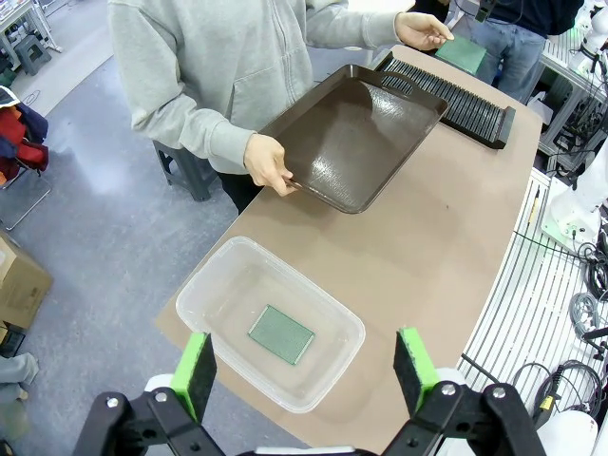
Taking 3000 millimeters as the threshold, is the spot at pixel column 568, row 112 beyond it from the camera?
1. Yes
2. No
-> 2
How far from the spot at pixel column 570, row 348 is the spot at pixel column 568, row 112?
1. 1489 millimeters
2. 2534 millimeters
3. 4312 millimeters
4. 875 millimeters
-> 1
Calculate the distance from the spot at pixel column 376, row 20 to the spot at pixel column 436, row 285.
1. 613 millimeters
2. 309 millimeters
-> 1
